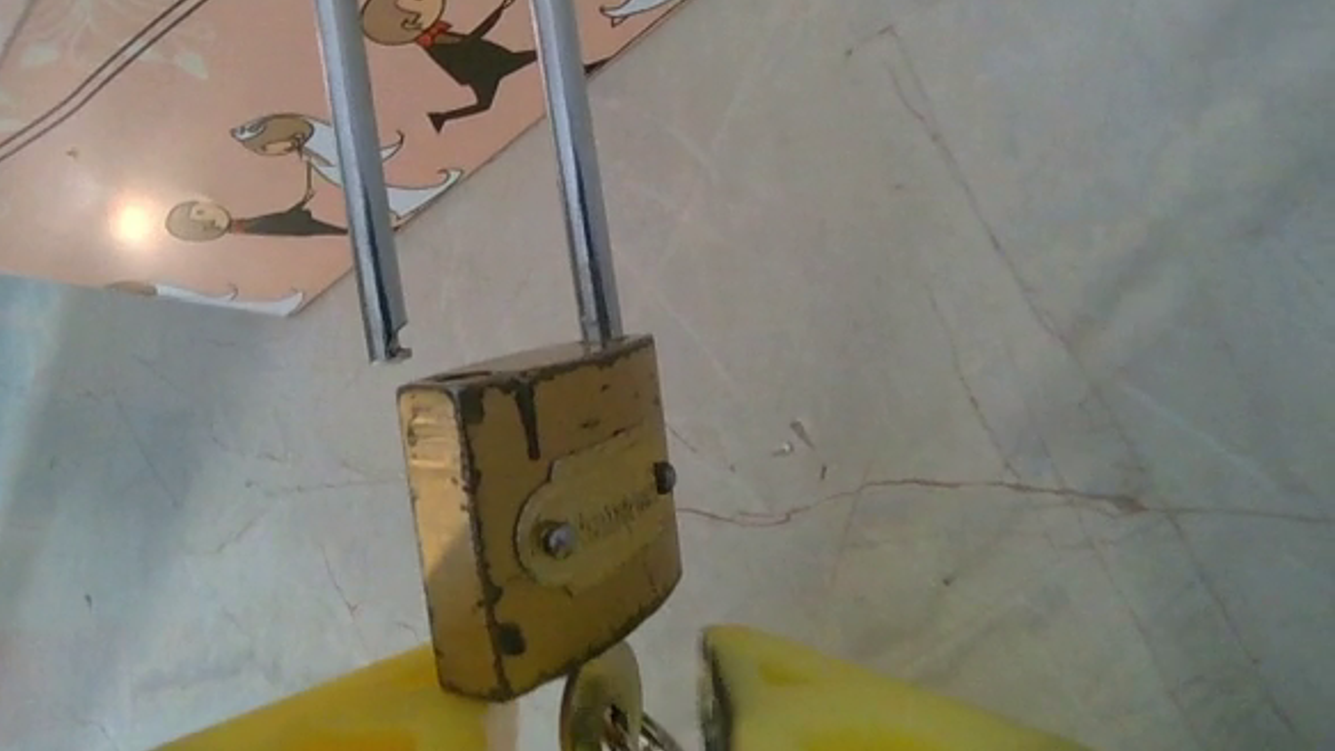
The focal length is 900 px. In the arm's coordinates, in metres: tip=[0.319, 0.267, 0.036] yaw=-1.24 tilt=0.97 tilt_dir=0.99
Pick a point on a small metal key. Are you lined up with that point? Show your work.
Small metal key: pixel (598, 724)
Where the gripper would land, going straight down: (606, 672)
Gap right in the image: about 0.002 m
Gap up in the image: about -0.005 m
Image right, in the arm's axes = (cos(yaw), sin(yaw)) = (cos(-1.24), sin(-1.24)) = (0.325, -0.946)
Image up, in the arm's axes = (-sin(yaw), cos(yaw)) = (0.946, 0.325)
Move = gap right * image right + gap up * image up = 0.002 * (0.325, -0.946) + (-0.005) * (0.946, 0.325) = (-0.004, -0.004) m
New position = tip + move = (0.319, 0.267) + (-0.004, -0.004) = (0.315, 0.263) m
Distance to move = sqrt((-0.004)^2 + (-0.004)^2) = 0.006 m
Lined up (within 0.02 m)? 0.006 < 0.02, so yes
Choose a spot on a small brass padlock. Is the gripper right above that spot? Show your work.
Small brass padlock: pixel (546, 514)
Where the gripper would land, going straight down: (606, 672)
Gap right in the image: about 0.011 m (as if seen from straight overhead; perspective puts the point's pixel left of the landing spot)
Gap up in the image: about 0.015 m
Image right, in the arm's axes = (cos(yaw), sin(yaw)) = (cos(-1.24), sin(-1.24)) = (0.325, -0.946)
Image up, in the arm's axes = (-sin(yaw), cos(yaw)) = (0.946, 0.325)
Move = gap right * image right + gap up * image up = 0.011 * (0.325, -0.946) + 0.015 * (0.946, 0.325) = (0.018, -0.006) m
New position = tip + move = (0.319, 0.267) + (0.018, -0.006) = (0.337, 0.261) m
Distance to move = sqrt(0.018^2 + (-0.006)^2) = 0.019 m
Lined up (within 0.02 m)? 0.019 < 0.02, so yes
